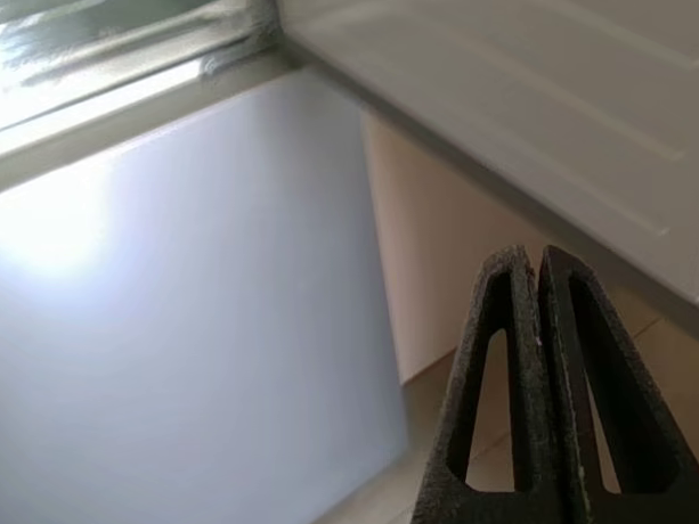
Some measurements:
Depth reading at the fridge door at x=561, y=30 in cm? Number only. 41
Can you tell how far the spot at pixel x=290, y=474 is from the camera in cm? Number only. 111
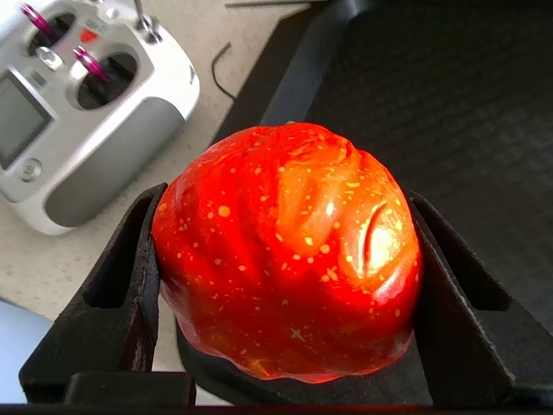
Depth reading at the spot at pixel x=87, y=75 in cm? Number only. 25
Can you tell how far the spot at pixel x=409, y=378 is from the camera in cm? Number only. 18
